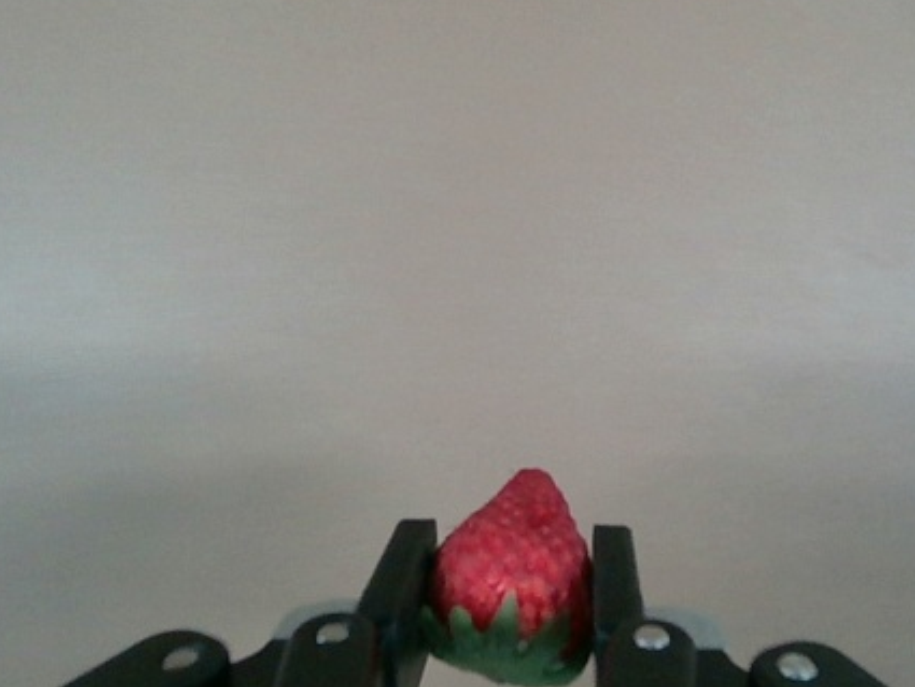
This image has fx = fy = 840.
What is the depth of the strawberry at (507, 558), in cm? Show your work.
True size ≈ 3.4 cm
Endpoints: (507, 483), (507, 683)
Apparent size = 683 − 483 = 200 px
Distance from the camera = focal length × true size ÷ apparent size = 840 × 3.4 ÷ 200 = 14.3 cm
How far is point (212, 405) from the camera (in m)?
0.324
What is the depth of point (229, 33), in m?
0.335
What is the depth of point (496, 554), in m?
0.136
